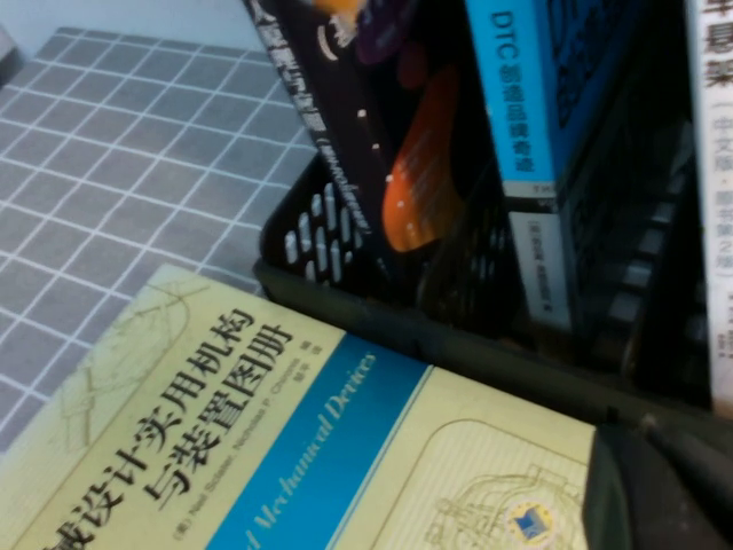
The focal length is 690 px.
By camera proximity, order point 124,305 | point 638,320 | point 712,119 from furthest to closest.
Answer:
1. point 124,305
2. point 638,320
3. point 712,119

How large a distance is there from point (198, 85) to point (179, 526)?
364 mm

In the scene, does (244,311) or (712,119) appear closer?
(712,119)

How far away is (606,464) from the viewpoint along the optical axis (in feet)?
0.348

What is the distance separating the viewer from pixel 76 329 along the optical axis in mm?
419

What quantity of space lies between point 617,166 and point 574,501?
156 millimetres

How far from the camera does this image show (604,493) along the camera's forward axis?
0.350ft

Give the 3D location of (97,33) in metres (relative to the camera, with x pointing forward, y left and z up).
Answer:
(0.600, 0.223, 0.217)

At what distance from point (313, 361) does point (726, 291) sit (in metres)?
0.167

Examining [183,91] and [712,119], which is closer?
[712,119]

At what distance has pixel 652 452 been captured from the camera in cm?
10.2

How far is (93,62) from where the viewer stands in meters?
0.577

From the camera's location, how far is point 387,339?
0.307 m

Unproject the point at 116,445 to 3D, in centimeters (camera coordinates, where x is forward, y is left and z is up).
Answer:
(30.2, 10.5, -7.0)

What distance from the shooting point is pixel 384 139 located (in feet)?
0.956

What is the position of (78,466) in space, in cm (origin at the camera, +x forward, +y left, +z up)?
(29.9, 12.0, -7.8)

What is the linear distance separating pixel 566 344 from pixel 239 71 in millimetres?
342

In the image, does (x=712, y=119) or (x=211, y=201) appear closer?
(x=712, y=119)

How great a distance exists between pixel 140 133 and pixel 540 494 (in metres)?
0.393

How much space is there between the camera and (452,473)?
0.880ft

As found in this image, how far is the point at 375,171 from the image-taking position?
0.300 m

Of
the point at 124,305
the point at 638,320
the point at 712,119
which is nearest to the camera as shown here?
the point at 712,119

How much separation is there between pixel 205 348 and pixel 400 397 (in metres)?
0.097
